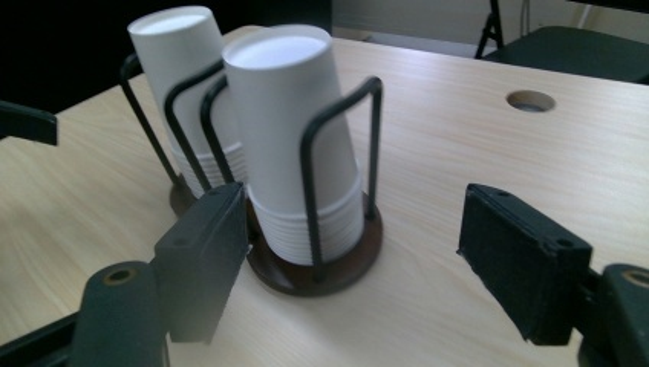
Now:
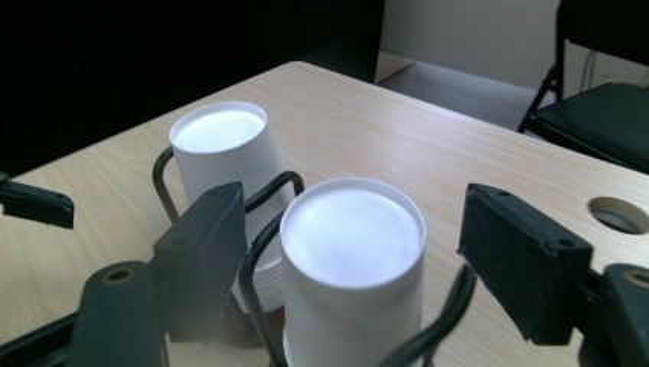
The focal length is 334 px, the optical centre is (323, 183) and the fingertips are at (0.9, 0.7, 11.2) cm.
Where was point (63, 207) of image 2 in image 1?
[47, 119]
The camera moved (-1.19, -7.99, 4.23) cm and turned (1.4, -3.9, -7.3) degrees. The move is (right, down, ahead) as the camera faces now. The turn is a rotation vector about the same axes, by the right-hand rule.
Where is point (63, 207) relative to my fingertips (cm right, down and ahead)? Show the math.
In image 1: (47, 119)
Lens distortion: small
Corrected for the turn = (47, 119) rotated by (-1.4, 3.9, 7.3) degrees = (94, 99)
Disparity in y = 99 - 207 = -108 px
Pixels from centre = 99 - 183 = -84 px
Depth = (focal length * move down - pixels from centre * move ahead) / disparity = (334 * (-7.99) - (-84) * 4.23) / (-108) = (-2668.66 - (-355.32)) / (-108) = -2313.34 / (-108) = 21.4 cm
Right of the camera ~ -16.9 cm
Down from the camera ~ 1.6 cm
From the fingertips = (right, down, depth) - fingertips = (-16.9, 1.6, 21.4) - (0.9, 0.7, 11.2) = (-17.8, 0.9, 10.2) cm
Is that point where the fingertips would close? no
